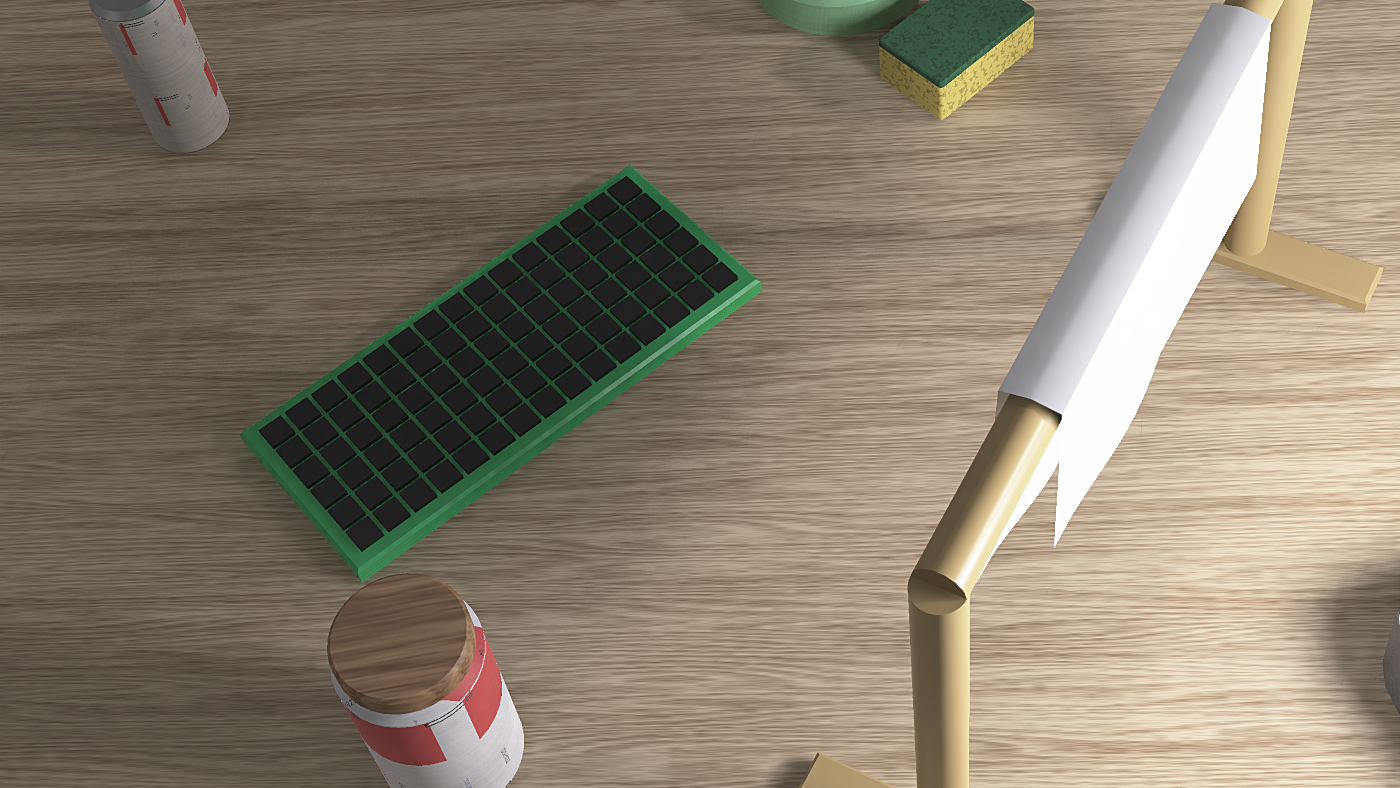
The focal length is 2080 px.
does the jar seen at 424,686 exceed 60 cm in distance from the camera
yep
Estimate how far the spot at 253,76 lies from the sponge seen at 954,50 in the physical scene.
48 cm
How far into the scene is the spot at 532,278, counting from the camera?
129 cm
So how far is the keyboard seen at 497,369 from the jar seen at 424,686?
30 cm
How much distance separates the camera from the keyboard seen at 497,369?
125 cm
